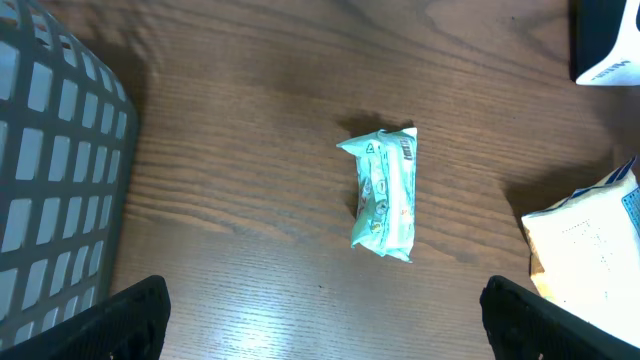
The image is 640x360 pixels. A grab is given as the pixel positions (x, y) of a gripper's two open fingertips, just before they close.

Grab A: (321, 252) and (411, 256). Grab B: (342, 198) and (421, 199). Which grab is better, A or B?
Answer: B

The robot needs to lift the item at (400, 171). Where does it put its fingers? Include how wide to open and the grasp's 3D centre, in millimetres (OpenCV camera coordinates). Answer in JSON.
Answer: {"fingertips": [[346, 187], [419, 193]], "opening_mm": 71, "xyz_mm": [58, 10, 309]}

